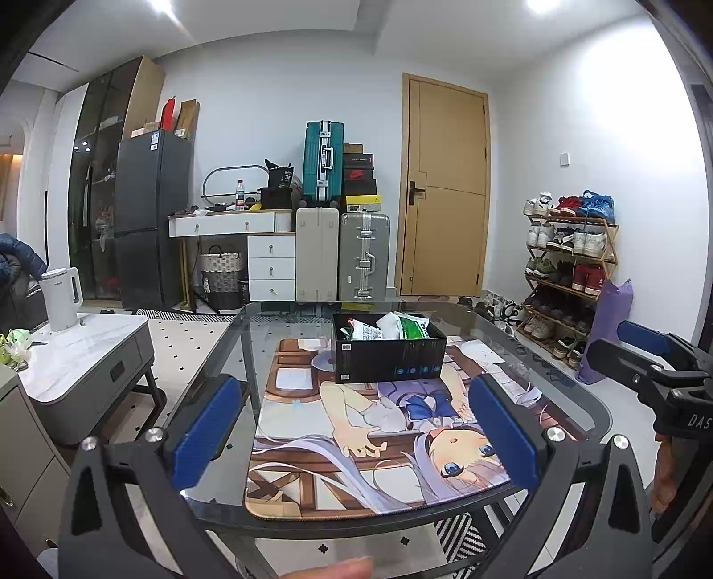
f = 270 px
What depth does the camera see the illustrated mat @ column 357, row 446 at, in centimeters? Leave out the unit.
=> 28
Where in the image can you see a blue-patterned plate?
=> No blue-patterned plate in this image.
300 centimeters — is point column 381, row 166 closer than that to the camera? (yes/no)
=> Yes.
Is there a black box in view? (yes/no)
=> Yes.
